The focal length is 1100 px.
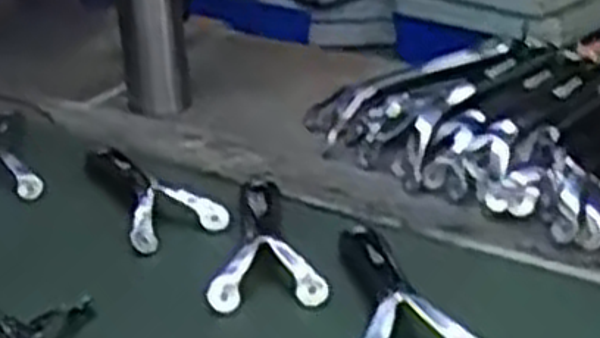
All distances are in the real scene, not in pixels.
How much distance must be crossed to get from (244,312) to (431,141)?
0.28 m

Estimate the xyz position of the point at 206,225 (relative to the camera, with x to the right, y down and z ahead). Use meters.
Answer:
(-0.080, 0.049, 0.948)

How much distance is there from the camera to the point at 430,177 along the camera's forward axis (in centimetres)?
99.9

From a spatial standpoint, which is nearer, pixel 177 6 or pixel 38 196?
pixel 38 196

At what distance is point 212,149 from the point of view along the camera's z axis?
43.02 inches

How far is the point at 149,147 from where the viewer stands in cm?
108.7

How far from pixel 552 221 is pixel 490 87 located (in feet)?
0.66

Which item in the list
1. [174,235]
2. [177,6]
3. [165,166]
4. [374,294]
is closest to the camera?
[374,294]

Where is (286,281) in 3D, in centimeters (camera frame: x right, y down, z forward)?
(-1.1, 8.5, 84.5)

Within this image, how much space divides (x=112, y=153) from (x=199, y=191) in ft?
0.39

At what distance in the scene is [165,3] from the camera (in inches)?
45.48

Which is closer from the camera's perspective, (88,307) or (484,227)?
(88,307)

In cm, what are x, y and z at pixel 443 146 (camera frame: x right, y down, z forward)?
(13.0, -2.1, 101.4)

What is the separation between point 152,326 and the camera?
2.723ft

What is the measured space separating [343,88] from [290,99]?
0.206 feet

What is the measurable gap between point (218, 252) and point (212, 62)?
0.52m

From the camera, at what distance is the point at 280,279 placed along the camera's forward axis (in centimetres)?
84.7

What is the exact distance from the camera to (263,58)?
1383mm

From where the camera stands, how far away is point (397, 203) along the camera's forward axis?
3.273 ft

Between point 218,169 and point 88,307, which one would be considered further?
point 218,169

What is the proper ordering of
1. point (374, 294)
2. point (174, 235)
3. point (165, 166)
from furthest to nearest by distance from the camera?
1. point (165, 166)
2. point (174, 235)
3. point (374, 294)

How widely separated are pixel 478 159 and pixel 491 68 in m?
0.13

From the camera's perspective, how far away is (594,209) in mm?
898
